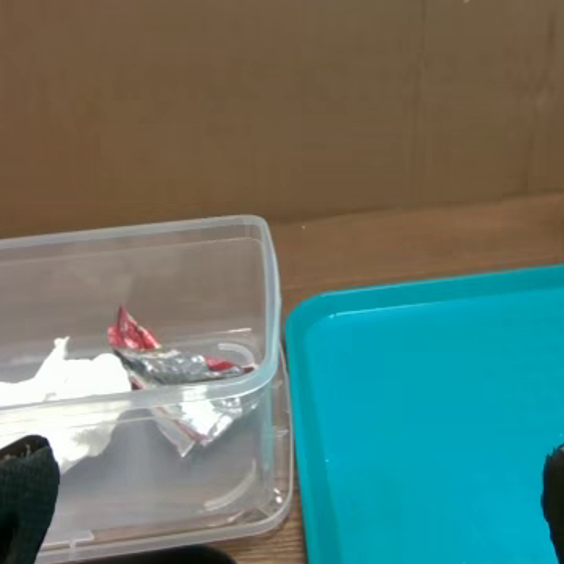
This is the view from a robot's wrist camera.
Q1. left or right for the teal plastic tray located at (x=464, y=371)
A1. right

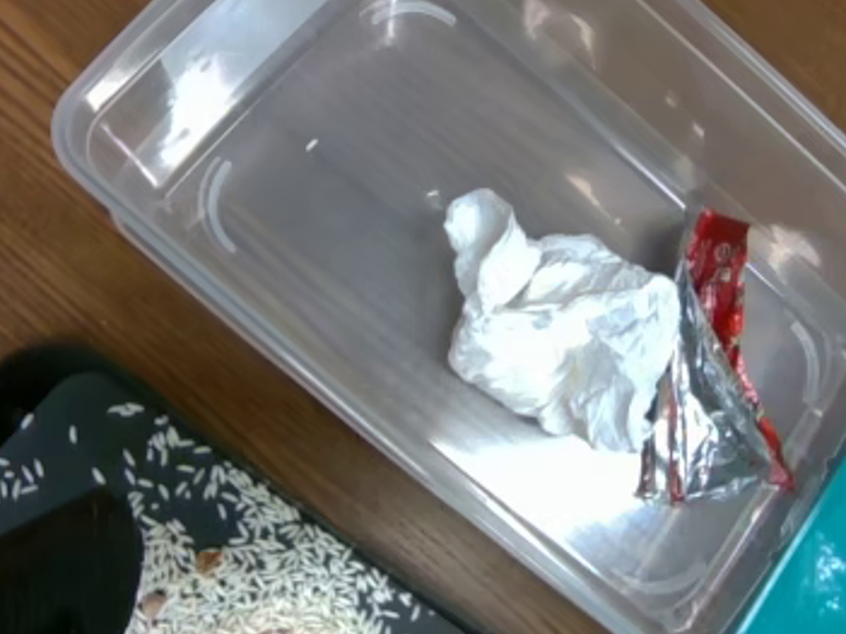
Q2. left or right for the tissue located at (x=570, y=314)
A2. right

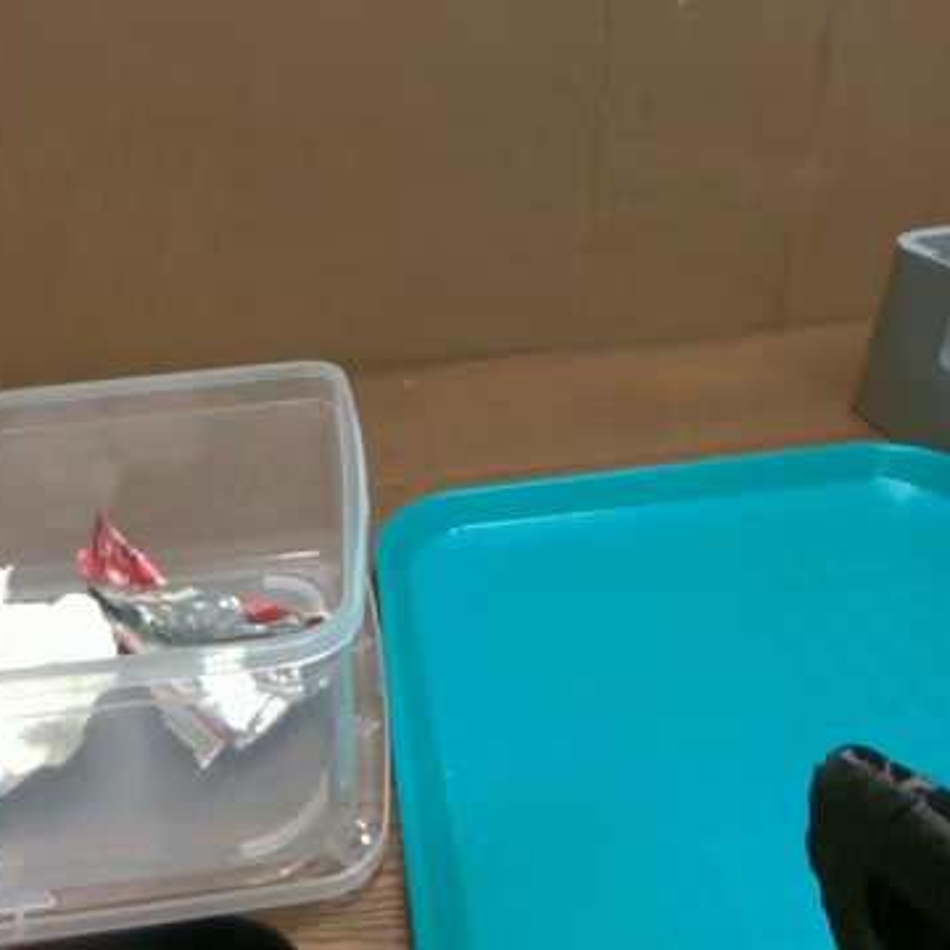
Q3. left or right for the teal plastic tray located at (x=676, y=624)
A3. right

